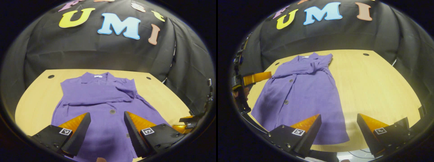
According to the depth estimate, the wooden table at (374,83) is 26 cm from the camera.
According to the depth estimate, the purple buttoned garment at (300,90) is 29 cm from the camera.
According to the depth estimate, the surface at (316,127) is 11 cm from the camera.
